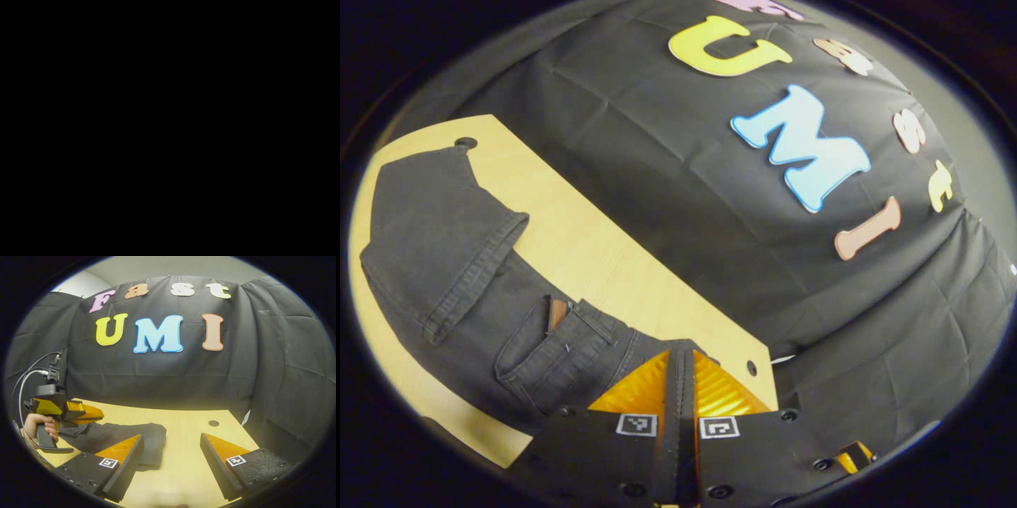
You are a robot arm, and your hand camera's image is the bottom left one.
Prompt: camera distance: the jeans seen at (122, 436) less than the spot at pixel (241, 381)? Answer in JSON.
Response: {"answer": true}

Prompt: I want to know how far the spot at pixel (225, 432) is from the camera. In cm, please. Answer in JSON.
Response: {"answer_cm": 40.8}

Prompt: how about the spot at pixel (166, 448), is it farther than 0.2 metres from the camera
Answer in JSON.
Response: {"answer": true}

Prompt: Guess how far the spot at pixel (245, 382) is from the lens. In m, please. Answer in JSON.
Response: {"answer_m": 0.652}

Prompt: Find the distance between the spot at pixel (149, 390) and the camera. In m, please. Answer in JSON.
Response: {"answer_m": 0.817}

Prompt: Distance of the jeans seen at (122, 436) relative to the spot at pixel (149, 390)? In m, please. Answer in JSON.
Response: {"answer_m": 0.521}

